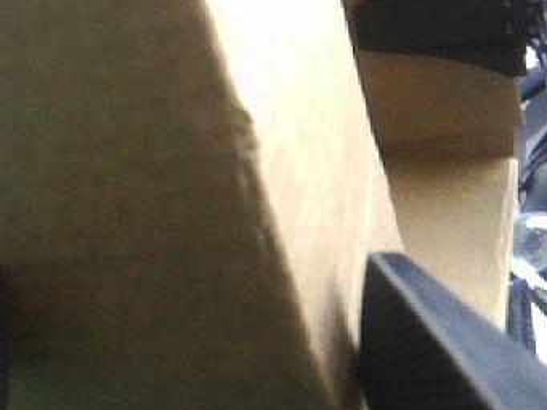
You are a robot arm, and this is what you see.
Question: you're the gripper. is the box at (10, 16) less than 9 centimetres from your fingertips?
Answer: yes

